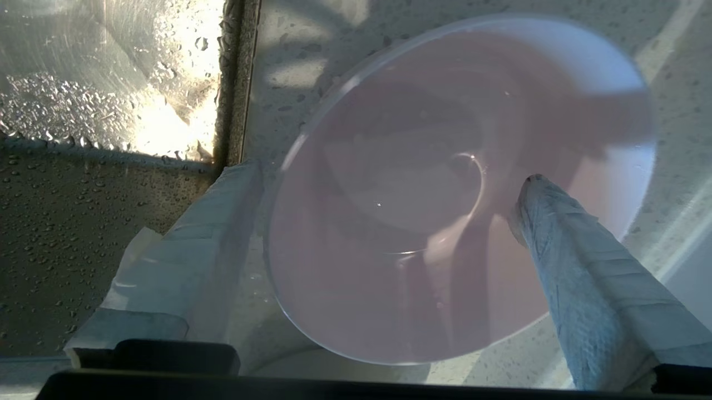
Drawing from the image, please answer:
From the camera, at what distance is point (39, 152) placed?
0.959ft

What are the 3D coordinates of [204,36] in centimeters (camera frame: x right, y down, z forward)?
(-12.1, -13.1, 28.3)

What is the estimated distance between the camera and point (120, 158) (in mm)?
308

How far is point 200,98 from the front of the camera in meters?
0.300

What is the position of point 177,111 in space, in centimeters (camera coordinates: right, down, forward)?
(-15.2, -7.5, 30.1)

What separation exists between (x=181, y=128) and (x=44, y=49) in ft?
0.355

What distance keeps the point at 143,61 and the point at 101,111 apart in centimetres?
5.5

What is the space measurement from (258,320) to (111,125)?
0.230 metres

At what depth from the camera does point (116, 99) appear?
0.291 meters

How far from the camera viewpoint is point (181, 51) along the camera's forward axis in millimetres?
285

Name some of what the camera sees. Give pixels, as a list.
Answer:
- speckled counter (562,356)
- pale pink bowl (423,223)

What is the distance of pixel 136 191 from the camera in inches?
11.41

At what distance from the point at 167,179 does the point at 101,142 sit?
0.062 m

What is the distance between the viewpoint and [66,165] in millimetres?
292

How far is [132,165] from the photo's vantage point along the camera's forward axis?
0.309 metres
